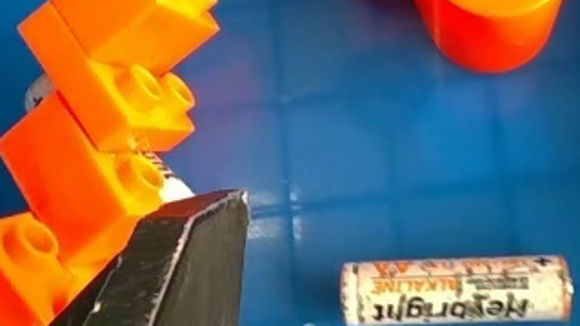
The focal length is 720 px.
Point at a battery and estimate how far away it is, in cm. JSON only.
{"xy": [491, 288], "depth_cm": 14.2}
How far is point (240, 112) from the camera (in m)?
0.16
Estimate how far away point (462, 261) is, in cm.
14.8
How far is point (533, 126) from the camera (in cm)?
15.8
